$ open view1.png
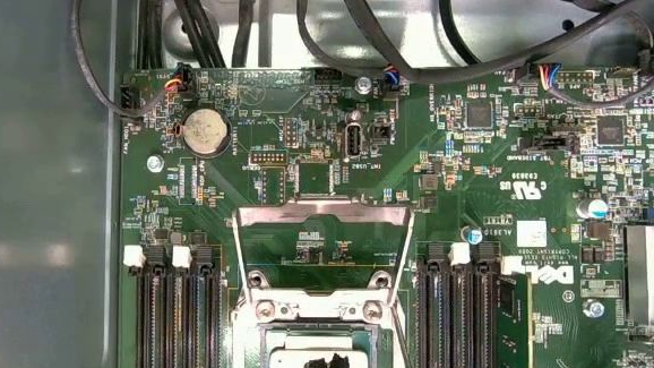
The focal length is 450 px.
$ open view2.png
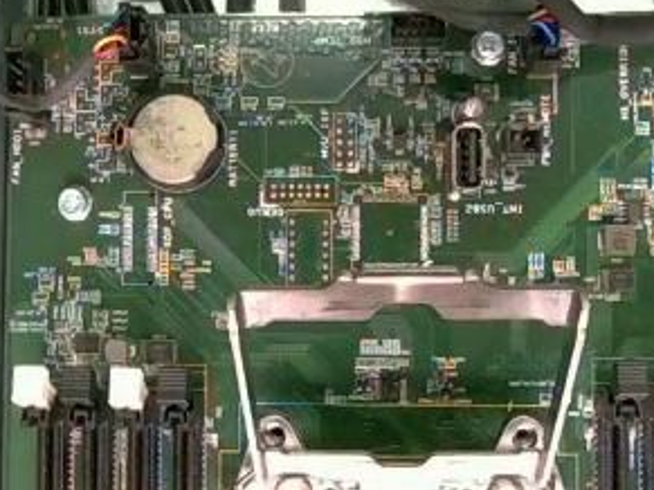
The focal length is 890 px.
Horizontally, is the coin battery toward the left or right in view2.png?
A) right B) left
B) left
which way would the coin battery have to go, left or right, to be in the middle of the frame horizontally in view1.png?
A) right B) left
A) right
